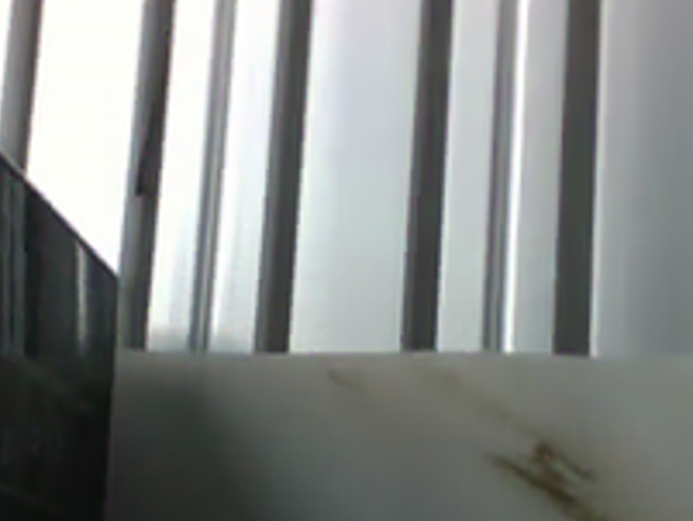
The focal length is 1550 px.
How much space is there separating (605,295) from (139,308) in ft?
0.419

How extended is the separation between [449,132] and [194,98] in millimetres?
74

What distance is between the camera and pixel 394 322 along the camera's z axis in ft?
1.384

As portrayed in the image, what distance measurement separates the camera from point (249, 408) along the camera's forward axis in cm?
41.6

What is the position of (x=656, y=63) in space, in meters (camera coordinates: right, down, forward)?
(0.084, -0.053, 0.434)

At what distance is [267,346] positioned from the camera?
425mm

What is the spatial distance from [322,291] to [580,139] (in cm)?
8.1

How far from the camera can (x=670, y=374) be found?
405 mm

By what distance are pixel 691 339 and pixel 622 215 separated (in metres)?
0.039

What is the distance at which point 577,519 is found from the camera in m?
0.397

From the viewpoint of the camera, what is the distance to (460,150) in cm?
43.4

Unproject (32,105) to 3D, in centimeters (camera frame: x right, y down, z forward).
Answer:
(-9.2, -4.5, 45.7)

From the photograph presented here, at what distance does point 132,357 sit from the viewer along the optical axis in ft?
1.396

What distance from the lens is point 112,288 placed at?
0.402m

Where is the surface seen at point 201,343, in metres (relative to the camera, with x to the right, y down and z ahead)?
(-0.040, 0.023, 0.427)

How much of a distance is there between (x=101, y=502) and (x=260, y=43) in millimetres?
143

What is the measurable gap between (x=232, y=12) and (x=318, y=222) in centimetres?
7.0

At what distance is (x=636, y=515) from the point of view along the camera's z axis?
39.5cm
